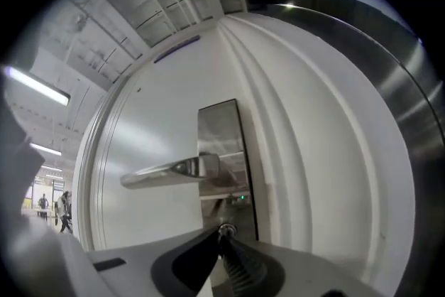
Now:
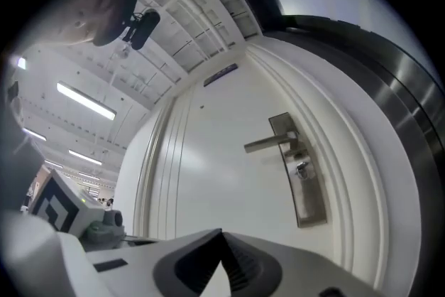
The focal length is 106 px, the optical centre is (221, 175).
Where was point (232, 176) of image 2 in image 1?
[139, 207]
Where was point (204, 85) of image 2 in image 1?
[155, 61]
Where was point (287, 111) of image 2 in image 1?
[235, 98]
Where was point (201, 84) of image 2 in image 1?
[153, 60]
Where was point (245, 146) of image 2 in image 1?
[123, 179]
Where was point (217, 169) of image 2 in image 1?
[127, 191]
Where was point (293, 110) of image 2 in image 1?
[245, 94]
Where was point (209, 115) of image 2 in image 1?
[140, 102]
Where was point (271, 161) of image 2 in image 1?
[185, 197]
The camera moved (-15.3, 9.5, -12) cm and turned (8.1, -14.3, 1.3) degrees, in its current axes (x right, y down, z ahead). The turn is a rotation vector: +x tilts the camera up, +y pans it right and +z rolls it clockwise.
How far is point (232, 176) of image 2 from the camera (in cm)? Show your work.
In image 1: (139, 207)
Lens distortion: too large to triangulate
Estimated depth ≈ 32.9 cm
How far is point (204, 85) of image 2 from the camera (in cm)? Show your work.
In image 1: (155, 61)
Lens distortion: too large to triangulate
Estimated depth ≈ 65.8 cm
